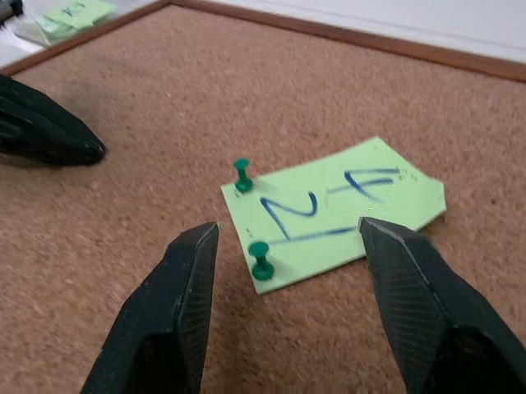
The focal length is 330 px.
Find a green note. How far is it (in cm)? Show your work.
Pixel: (304, 209)
Edges: (240, 240), (427, 176)
Apparent size = √((427 − 240)² + (240 − 176)²) = 198 px
Actual size ≈ 8.0 cm
Distance from the camera = focal length × actual size ÷ apparent size = 330 × 8.0 ÷ 198 = 13.3 cm
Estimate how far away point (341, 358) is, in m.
0.09
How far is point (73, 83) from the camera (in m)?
0.22
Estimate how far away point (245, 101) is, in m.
0.18
